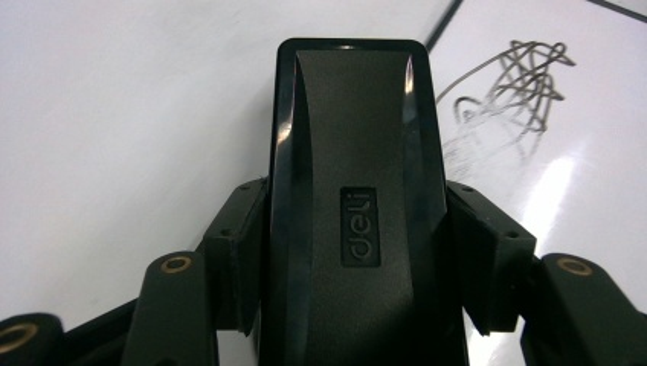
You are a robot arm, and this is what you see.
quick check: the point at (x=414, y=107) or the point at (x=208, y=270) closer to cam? the point at (x=208, y=270)
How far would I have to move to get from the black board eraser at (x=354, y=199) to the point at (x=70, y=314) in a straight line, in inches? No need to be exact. 4 inches
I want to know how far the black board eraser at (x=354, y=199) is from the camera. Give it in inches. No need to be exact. 3 inches
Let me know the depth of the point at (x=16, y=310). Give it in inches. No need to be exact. 4 inches
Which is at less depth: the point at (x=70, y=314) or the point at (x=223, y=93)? the point at (x=70, y=314)
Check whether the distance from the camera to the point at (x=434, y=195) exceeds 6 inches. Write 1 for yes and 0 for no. 0
